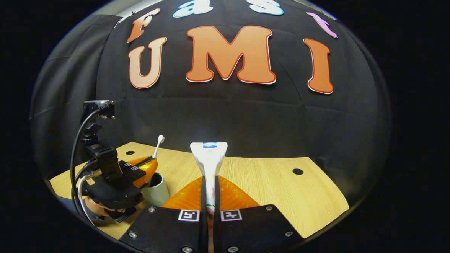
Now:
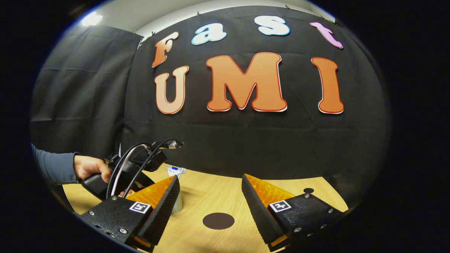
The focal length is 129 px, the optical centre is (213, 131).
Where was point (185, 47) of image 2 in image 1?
[165, 21]
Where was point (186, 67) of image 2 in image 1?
[164, 38]
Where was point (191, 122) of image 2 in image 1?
[167, 96]
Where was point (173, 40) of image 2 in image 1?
[152, 16]
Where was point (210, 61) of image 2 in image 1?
[191, 31]
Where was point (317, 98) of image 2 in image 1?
[307, 76]
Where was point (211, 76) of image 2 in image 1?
[192, 46]
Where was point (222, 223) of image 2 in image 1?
hidden
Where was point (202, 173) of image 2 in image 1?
[183, 150]
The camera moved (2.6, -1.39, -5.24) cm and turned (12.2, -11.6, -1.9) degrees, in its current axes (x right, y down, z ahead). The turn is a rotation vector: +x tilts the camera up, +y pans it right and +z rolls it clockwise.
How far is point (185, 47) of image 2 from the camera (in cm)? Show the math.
Same point in image 1: (165, 21)
Lens distortion: too large to triangulate
Estimated depth ~ 60.1 cm
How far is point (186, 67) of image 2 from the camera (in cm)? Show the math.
Same point in image 1: (164, 38)
Lens distortion: too large to triangulate
Estimated depth ~ 60.0 cm
